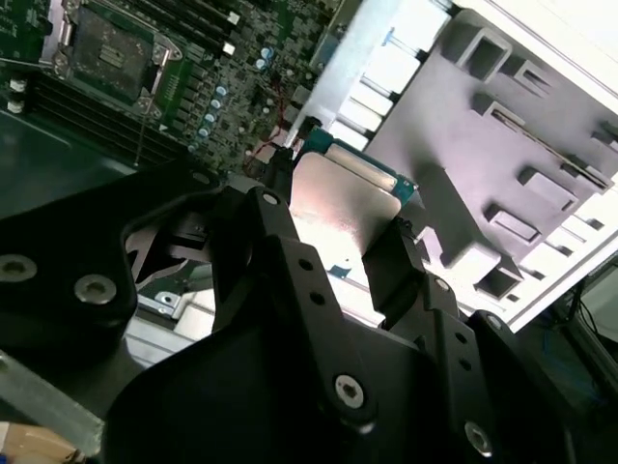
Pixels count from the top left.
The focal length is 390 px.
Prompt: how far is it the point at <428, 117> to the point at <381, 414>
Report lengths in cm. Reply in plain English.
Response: Straight-line distance, the point at <428, 117> to the point at <381, 414>: 32.3 cm.

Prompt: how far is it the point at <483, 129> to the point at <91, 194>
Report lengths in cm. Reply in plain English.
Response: Straight-line distance, the point at <483, 129> to the point at <91, 194>: 34.7 cm.

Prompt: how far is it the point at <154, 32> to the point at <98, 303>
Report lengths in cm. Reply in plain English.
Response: Straight-line distance, the point at <154, 32> to the point at <98, 303>: 30.9 cm.

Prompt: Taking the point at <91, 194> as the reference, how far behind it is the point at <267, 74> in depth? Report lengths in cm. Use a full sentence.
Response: Compared with the point at <91, 194>, the point at <267, 74> is farther from the lens by 23.5 cm.

